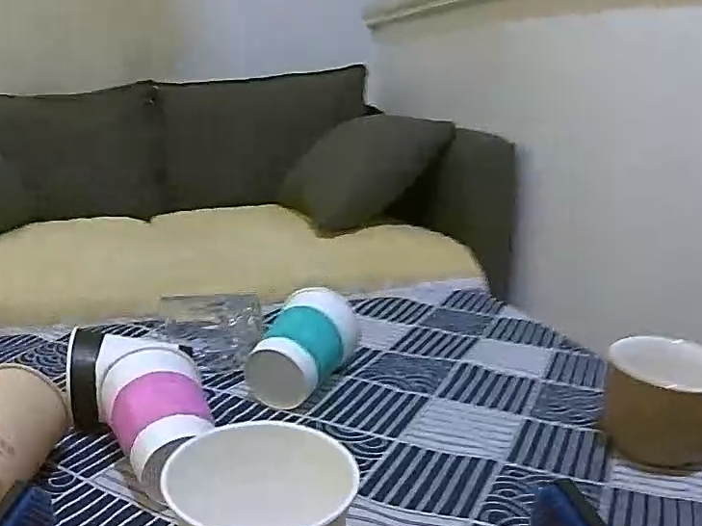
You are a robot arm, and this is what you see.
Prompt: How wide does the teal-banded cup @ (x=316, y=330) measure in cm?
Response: 5.9 centimetres

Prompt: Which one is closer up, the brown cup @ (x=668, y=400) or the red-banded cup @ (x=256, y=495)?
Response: The red-banded cup

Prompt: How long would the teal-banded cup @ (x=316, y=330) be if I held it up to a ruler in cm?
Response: 11.0 centimetres

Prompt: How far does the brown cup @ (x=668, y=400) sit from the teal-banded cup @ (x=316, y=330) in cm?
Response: 26.4 centimetres

